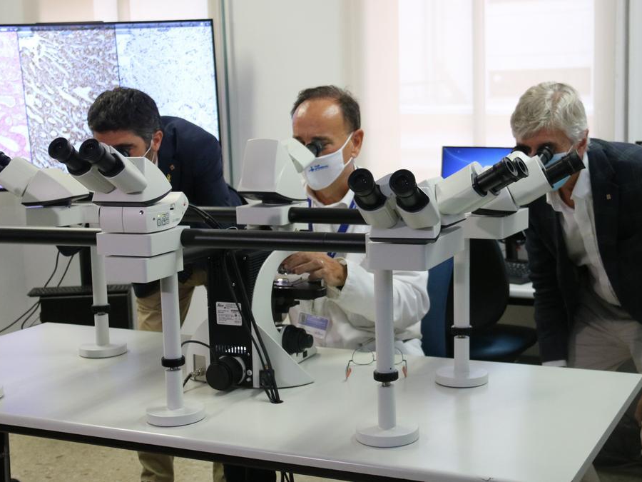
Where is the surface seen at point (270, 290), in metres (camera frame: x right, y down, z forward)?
(-0.11, 0.11, 1.80)

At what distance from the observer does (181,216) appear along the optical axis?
5.35 ft

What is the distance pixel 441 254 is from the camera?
1413mm

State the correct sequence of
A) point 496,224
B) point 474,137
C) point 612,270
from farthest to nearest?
point 474,137
point 612,270
point 496,224

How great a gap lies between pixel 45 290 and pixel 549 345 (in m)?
2.48

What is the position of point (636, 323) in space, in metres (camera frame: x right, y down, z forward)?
(0.87, 0.23, 2.26)

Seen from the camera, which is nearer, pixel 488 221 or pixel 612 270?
pixel 488 221

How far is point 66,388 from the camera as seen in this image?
185 cm

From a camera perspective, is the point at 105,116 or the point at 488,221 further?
the point at 105,116

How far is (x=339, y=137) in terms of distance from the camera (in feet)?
7.59

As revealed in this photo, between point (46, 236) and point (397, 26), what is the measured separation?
275 cm

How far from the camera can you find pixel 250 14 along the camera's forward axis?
14.5 ft

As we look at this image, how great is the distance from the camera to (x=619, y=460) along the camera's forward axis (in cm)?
309

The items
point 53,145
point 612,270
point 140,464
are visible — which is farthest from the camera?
point 140,464

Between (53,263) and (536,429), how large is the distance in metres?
3.92

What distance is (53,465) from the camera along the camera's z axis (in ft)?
10.9

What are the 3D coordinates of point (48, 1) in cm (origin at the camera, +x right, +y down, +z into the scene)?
(-155, -136, 483)

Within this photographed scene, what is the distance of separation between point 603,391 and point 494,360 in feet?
4.16

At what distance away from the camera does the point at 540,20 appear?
3.79m

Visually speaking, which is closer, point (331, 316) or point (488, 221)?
point (488, 221)

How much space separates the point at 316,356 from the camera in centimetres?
201

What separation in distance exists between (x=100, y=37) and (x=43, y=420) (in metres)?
3.02

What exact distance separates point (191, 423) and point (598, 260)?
119cm
